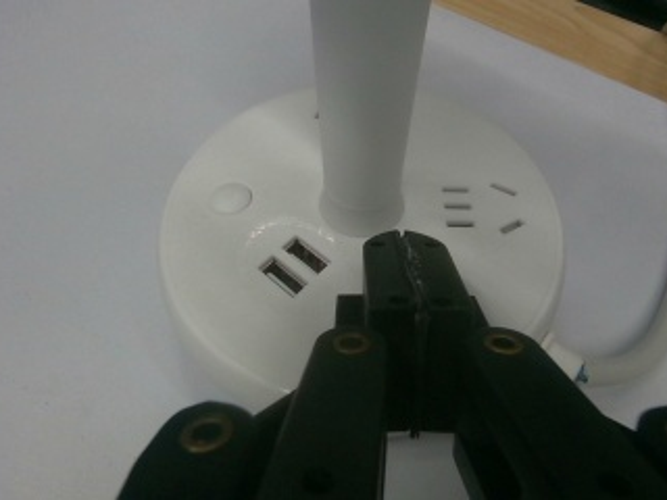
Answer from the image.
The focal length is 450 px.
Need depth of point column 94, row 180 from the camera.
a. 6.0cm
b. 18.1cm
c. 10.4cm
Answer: b
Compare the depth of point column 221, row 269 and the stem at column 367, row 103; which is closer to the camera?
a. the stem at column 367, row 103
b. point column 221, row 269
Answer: a
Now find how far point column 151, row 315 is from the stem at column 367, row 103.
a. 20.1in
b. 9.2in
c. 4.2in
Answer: c
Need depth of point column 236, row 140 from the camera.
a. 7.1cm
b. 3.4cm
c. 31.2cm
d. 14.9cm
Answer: d
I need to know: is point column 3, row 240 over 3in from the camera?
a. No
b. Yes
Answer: b
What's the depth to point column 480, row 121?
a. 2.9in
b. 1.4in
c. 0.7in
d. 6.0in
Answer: d
